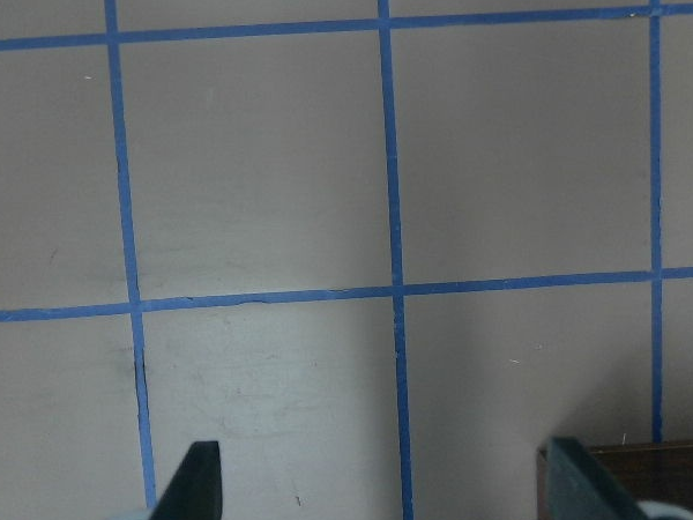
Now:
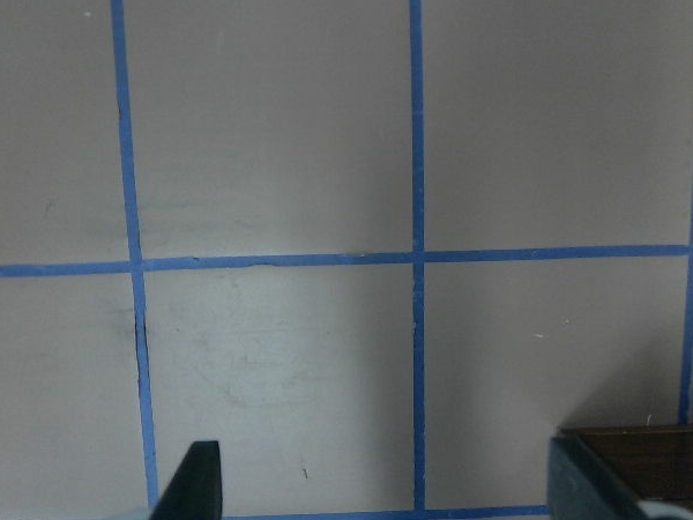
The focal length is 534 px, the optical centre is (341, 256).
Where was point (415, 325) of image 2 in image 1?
[397, 354]
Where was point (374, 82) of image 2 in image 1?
[351, 131]
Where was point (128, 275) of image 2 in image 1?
[128, 316]
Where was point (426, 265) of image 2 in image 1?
[406, 297]
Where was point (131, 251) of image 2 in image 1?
[130, 293]
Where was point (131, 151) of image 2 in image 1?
[128, 201]
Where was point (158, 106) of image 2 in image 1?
[153, 159]
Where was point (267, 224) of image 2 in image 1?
[256, 264]
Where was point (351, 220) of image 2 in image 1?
[334, 257]
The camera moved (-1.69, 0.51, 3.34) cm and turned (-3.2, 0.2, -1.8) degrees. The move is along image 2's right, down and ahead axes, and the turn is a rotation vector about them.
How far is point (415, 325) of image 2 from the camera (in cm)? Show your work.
Same point in image 1: (397, 354)
Lens distortion: small
With the camera's turn undone = (397, 354) rotated by (3.2, -0.2, 1.8) degrees = (392, 325)
Disparity in x = 392 - 415 = -23 px
Pixels from centre = 392 - 341 = 51 px
Depth = (focal length * move right - pixels from centre * move ahead) / disparity = (534 * (-1.69) - 51 * 3.34) / (-23) = (-902.46 - 170.34) / (-23) = -1072.8 / (-23) = 46.6 cm
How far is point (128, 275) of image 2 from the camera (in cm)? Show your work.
Same point in image 1: (128, 316)
Lens distortion: small
With the camera's turn undone = (128, 316) rotated by (3.2, -0.2, 1.8) degrees = (125, 279)
Disparity in y = 279 - 275 = 4 px, too small to triangulate
Depth ~ 46.0 cm
